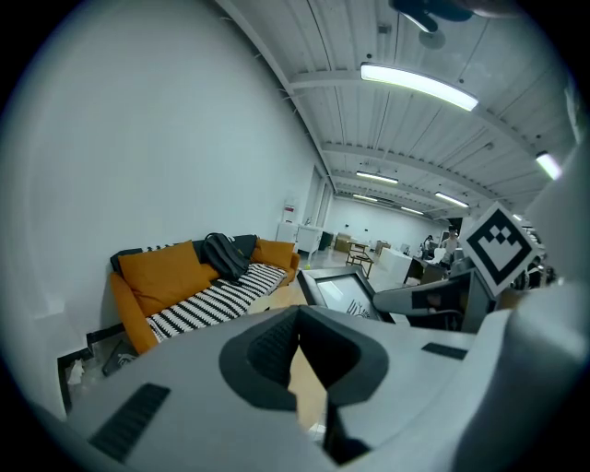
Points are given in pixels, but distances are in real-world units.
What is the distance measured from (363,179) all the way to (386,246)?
258.5cm

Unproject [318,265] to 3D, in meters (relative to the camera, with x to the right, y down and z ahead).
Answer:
(0.554, 0.655, 3.137)

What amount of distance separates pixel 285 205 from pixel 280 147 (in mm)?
945

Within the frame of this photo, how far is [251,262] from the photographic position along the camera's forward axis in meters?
1.578

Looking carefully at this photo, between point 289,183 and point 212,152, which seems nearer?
point 212,152

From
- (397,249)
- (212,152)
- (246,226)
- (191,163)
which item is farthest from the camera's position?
(397,249)

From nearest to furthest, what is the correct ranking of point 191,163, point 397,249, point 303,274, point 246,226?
point 303,274 < point 191,163 < point 246,226 < point 397,249

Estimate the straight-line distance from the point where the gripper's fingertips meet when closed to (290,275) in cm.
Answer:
152.6

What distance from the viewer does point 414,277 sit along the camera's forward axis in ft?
8.892

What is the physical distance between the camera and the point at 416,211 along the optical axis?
4185 mm

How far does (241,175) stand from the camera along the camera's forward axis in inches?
53.89

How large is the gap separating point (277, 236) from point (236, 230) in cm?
101.4

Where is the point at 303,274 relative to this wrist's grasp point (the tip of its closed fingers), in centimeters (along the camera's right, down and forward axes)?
(0.3, -0.9, 5.1)

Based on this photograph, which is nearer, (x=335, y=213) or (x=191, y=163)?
(x=191, y=163)

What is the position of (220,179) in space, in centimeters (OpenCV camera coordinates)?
(-68.5, -53.6, 115.2)

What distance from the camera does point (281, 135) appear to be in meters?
1.800

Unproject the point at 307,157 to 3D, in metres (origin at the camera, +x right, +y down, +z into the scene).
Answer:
(0.291, -1.790, 2.863)

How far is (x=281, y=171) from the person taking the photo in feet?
6.799

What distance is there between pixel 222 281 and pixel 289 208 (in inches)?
66.18

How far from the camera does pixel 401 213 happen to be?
14.591ft

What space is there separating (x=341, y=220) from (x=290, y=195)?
316.1cm

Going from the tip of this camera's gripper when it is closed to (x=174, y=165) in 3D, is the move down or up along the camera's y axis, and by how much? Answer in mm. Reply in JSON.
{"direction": "up", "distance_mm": 557}

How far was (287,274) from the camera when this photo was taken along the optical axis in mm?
1501

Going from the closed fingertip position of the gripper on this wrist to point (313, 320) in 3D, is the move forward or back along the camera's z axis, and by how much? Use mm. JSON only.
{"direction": "back", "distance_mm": 25}

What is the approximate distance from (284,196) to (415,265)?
11.154 ft

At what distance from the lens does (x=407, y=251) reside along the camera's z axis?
4.178m

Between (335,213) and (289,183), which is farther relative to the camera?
(335,213)
